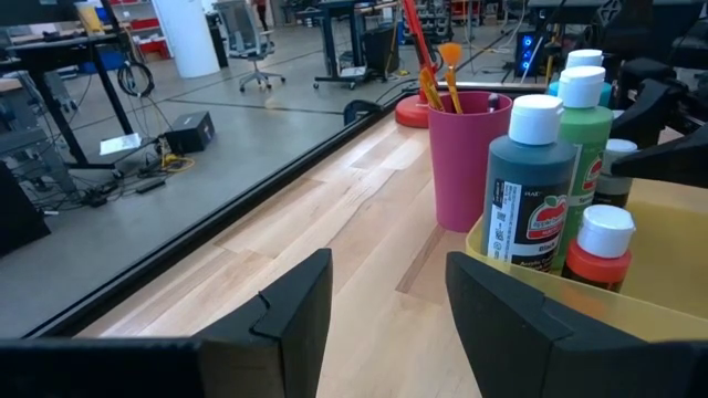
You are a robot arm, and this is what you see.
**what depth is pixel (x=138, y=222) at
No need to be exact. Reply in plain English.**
From the look of it, pixel (x=138, y=222) is 2.0 meters from the camera.

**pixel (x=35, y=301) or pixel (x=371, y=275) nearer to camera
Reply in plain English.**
Comparing pixel (x=35, y=301) and pixel (x=371, y=275), the smaller distance from the camera belongs to pixel (x=371, y=275).

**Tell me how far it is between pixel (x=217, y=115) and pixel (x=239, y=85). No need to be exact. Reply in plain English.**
The distance of pixel (x=217, y=115) from pixel (x=239, y=85) is about 0.9 meters.

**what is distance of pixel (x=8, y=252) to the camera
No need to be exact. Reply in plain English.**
The camera is separated from pixel (x=8, y=252) by 1.9 meters.

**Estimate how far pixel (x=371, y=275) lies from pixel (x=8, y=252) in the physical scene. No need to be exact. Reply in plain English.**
The Euclidean distance from pixel (x=8, y=252) to pixel (x=371, y=275) measures 2.5 meters.

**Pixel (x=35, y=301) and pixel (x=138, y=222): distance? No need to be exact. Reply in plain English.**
A straight line from pixel (x=35, y=301) to pixel (x=138, y=222) would be 0.6 meters long.

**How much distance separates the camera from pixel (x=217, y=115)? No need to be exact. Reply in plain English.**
Pixel (x=217, y=115) appears at a camera distance of 3.3 meters.

